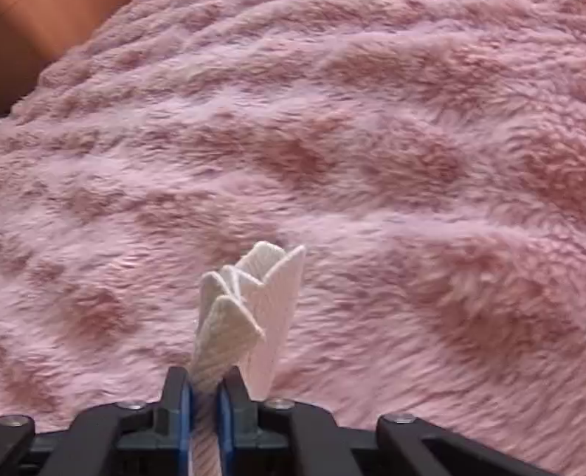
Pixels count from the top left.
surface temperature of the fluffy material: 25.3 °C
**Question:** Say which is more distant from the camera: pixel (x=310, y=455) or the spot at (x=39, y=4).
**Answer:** spot at (x=39, y=4)

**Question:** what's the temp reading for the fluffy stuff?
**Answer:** 25.3 °C

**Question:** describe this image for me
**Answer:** A black gripper pinches a folded white piece of cloth or paper above a fluffy pink blanket, with a bit of brown surface in the top left corner.

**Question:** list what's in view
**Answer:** fluffy pink blanket, folded white cloth or paper, black gripper jaws, brown surface in the corner

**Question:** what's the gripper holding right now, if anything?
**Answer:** It's holding a folded piece of white, textured cloth or paper between its jaws.

